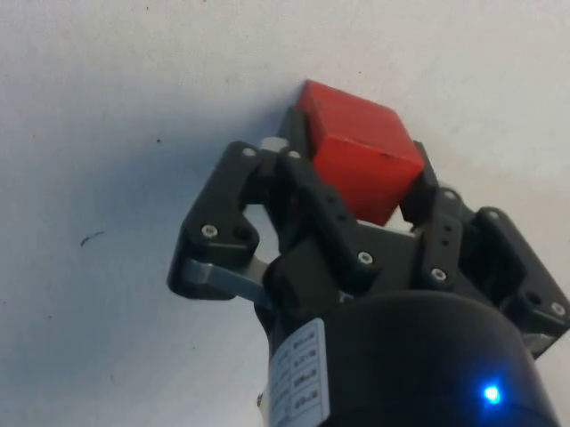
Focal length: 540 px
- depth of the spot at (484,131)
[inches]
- Close to 11.3 inches.
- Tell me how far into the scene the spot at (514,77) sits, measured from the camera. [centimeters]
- Somewhere near 26.8 centimeters.
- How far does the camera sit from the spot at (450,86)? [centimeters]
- It's 26.6 centimeters away.
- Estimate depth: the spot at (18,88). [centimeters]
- About 23.9 centimeters from the camera.
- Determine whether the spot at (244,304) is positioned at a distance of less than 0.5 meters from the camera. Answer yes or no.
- yes
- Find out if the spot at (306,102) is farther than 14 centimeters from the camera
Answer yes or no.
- yes
